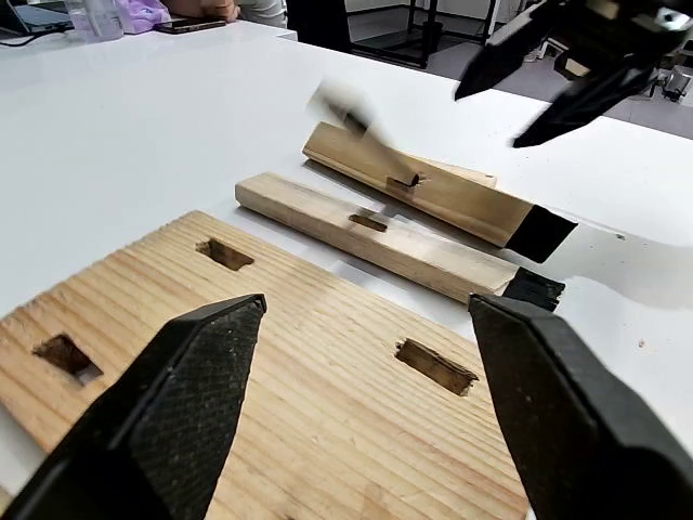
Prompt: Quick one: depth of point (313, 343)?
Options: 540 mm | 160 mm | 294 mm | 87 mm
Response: 160 mm

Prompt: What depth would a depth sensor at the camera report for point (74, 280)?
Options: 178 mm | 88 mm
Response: 178 mm

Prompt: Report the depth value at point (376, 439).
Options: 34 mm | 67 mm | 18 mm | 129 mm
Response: 129 mm

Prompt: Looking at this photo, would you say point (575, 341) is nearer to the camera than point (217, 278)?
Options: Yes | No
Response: Yes

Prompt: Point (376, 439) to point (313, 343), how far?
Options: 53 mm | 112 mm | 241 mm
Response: 53 mm

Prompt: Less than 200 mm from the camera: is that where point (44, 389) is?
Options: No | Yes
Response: Yes

